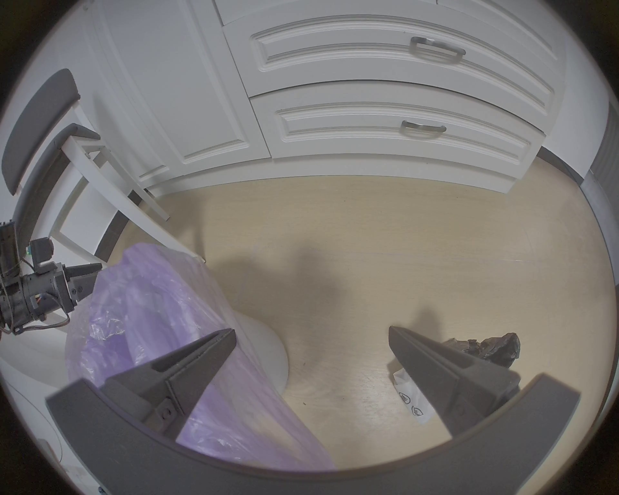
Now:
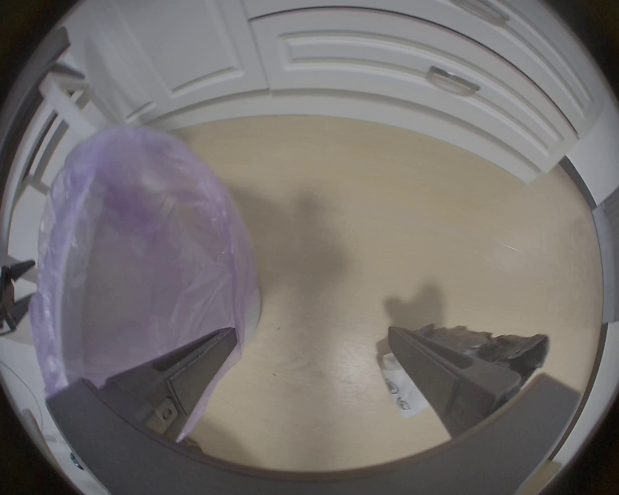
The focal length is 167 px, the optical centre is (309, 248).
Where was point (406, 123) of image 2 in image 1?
[387, 171]
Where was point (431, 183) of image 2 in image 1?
[415, 222]
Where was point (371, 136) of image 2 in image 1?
[359, 189]
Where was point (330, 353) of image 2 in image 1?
[350, 379]
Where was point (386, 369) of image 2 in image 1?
[397, 384]
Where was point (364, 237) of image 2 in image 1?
[364, 280]
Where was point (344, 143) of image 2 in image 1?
[337, 199]
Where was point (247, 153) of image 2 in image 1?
[257, 216]
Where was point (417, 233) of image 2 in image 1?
[408, 268]
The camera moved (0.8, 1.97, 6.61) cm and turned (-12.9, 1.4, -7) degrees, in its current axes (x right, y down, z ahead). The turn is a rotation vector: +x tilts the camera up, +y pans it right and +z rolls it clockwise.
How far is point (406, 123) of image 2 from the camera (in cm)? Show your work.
Match in image 1: (387, 171)
Lens distortion: too large to triangulate
Estimated depth ≈ 31.3 cm
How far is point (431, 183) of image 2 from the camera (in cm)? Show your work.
Match in image 1: (415, 222)
Lens distortion: too large to triangulate
Estimated depth ≈ 28.0 cm
